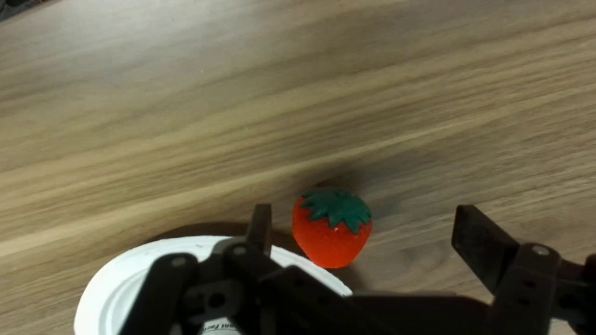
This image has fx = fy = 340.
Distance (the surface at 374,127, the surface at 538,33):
9 cm
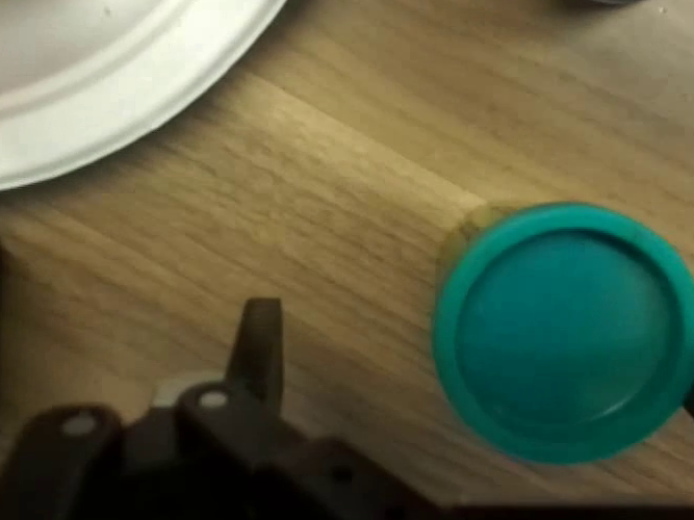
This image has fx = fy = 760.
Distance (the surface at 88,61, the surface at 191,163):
3 cm
